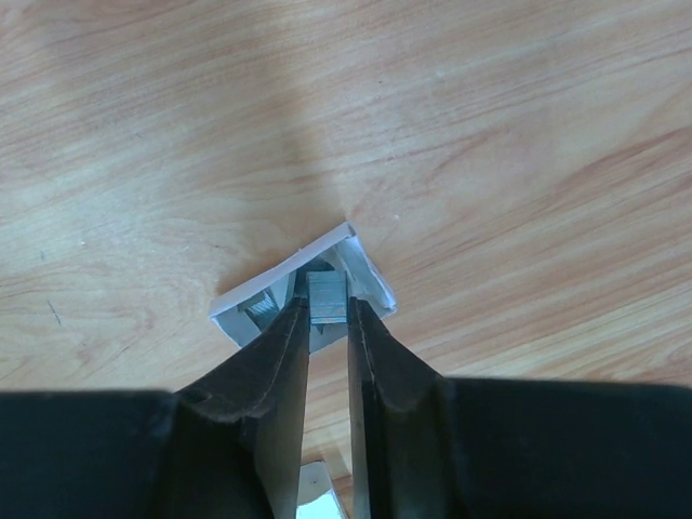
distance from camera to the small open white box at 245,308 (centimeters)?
approximately 16 cm

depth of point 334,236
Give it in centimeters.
approximately 16 cm

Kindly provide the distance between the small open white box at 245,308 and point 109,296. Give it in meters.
approximately 0.05 m

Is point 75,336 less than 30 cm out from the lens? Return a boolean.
true

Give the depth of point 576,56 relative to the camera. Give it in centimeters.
approximately 14 cm

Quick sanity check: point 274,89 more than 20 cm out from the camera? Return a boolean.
false

